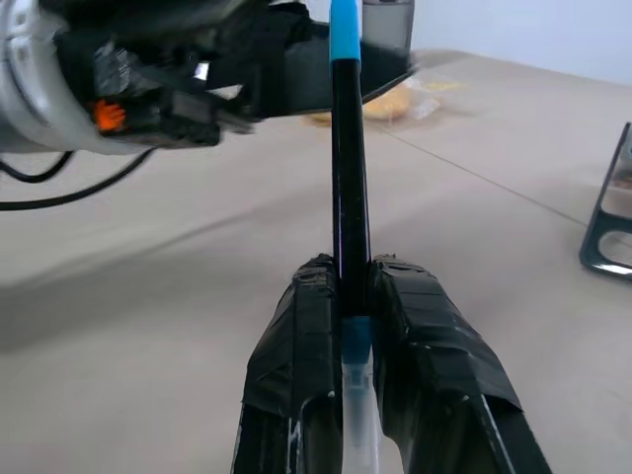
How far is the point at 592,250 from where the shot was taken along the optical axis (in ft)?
0.783

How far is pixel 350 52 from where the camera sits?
4.32 inches

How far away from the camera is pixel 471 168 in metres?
0.347

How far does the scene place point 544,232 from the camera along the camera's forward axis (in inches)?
10.51

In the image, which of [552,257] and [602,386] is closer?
[602,386]

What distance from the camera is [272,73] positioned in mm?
154

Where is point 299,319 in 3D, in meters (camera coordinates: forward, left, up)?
(0.068, 0.002, -0.014)

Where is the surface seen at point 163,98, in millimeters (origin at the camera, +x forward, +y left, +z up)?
(123, 48, 45)

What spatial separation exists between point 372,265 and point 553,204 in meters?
0.265

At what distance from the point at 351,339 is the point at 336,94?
0.064 meters

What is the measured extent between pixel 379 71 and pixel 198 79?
64mm

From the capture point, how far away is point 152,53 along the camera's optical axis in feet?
0.407

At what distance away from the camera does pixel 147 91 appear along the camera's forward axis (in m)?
0.124

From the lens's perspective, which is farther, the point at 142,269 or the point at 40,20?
the point at 142,269

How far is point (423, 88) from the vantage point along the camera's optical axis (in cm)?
44.7

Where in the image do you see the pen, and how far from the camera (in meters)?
[349,189], 0.098 meters

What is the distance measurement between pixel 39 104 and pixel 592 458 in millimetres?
243

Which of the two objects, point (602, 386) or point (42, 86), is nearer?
point (42, 86)
